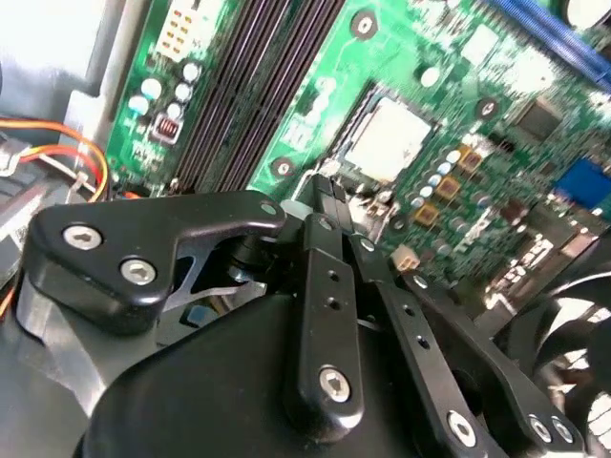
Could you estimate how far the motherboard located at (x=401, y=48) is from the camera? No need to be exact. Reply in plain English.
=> The camera is separated from the motherboard located at (x=401, y=48) by 7 in.
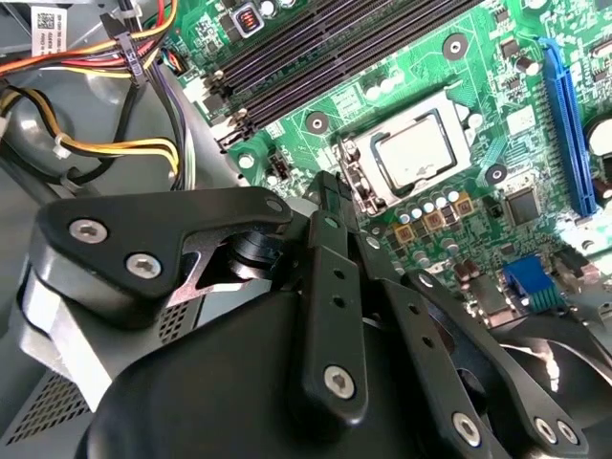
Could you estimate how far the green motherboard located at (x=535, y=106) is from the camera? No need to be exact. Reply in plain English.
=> The camera is separated from the green motherboard located at (x=535, y=106) by 8 in.
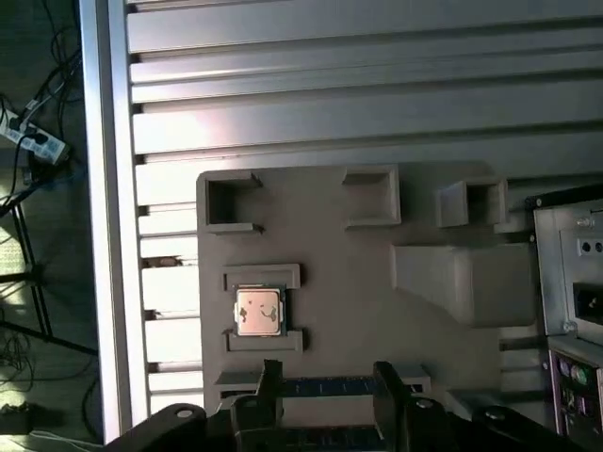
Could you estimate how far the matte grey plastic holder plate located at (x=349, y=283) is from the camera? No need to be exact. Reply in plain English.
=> The camera is separated from the matte grey plastic holder plate located at (x=349, y=283) by 11 in.
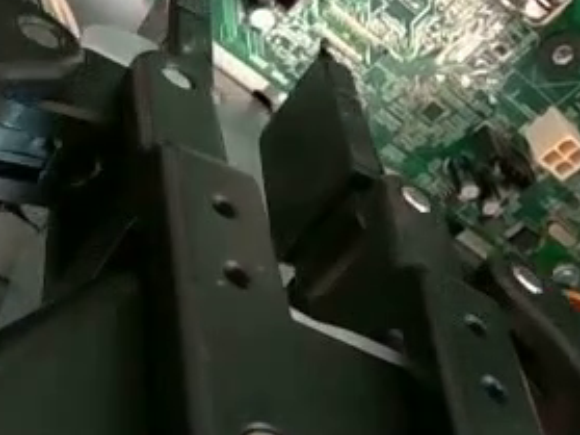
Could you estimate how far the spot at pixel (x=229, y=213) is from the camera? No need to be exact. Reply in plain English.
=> The camera is separated from the spot at pixel (x=229, y=213) by 4 in.
